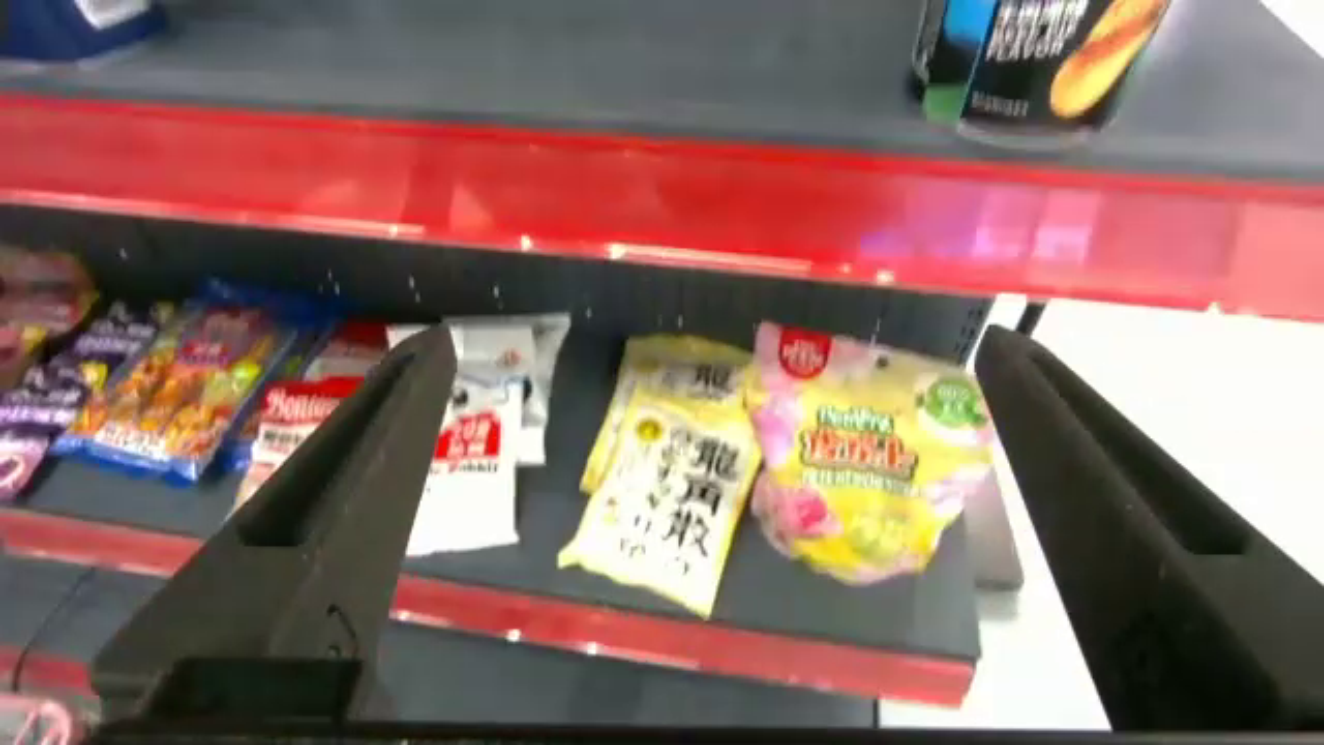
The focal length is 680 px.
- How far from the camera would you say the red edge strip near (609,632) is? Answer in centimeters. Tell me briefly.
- Along the camera's viewing axis, the red edge strip near (609,632) is 56.9 cm out.
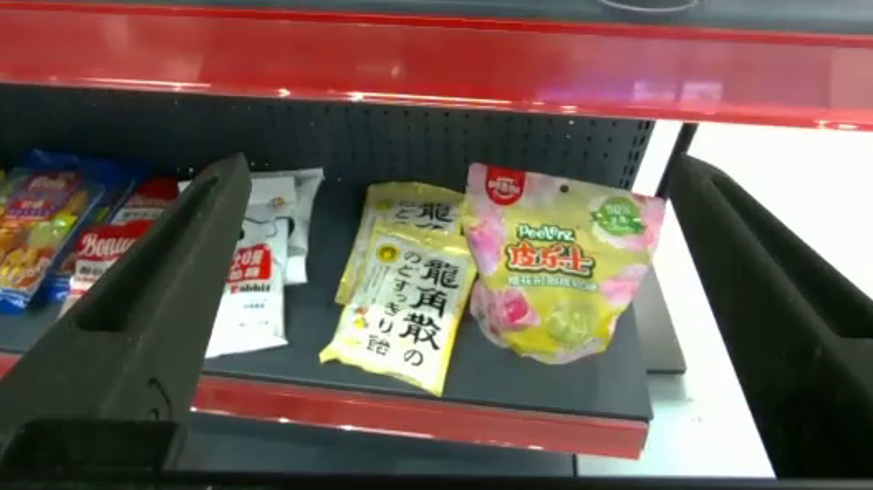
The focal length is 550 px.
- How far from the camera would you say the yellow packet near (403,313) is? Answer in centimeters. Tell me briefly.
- Along the camera's viewing axis, the yellow packet near (403,313) is 59.5 cm out.
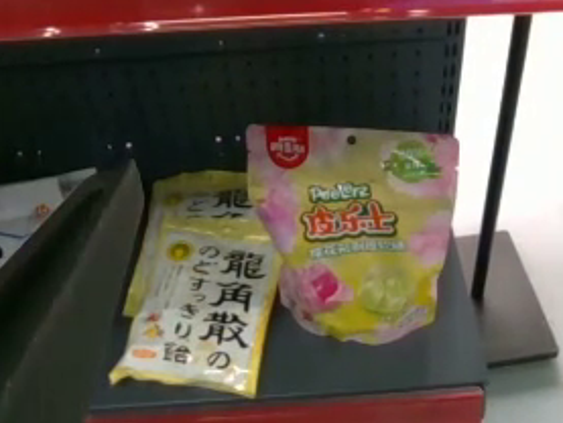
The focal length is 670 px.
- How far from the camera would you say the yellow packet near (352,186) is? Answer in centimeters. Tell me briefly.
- Along the camera's viewing axis, the yellow packet near (352,186) is 54.5 cm out.
